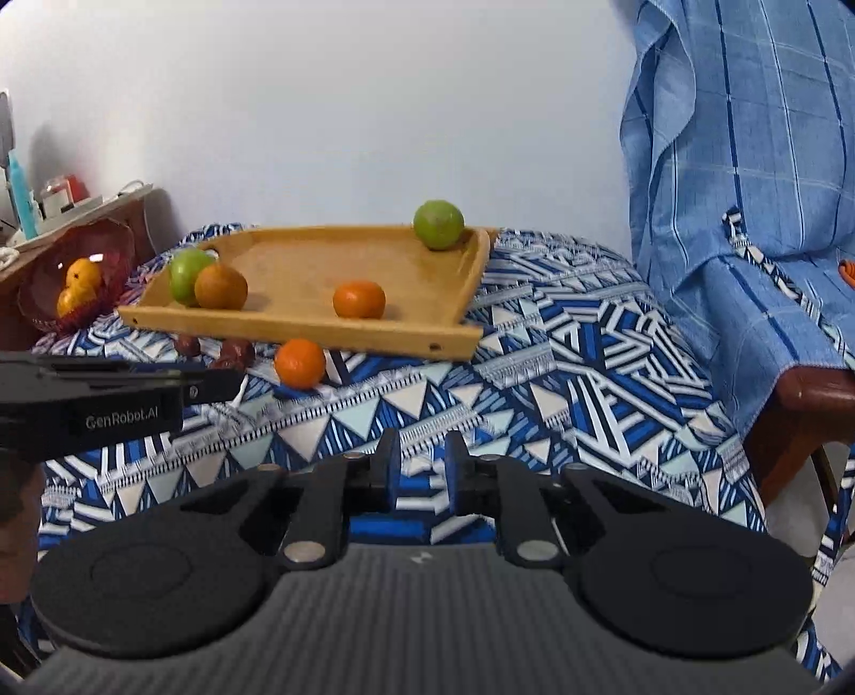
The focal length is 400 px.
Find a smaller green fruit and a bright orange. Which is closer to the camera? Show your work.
Smaller green fruit: pixel (437, 223), depth: about 42.6 cm
Bright orange: pixel (298, 363), depth: about 25.3 cm
Depths: 25.3 < 42.6
Closer to the camera: bright orange
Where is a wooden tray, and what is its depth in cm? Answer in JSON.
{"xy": [295, 269], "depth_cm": 43.1}
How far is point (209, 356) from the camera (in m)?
0.30
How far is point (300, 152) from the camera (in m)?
0.63
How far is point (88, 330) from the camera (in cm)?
36.9
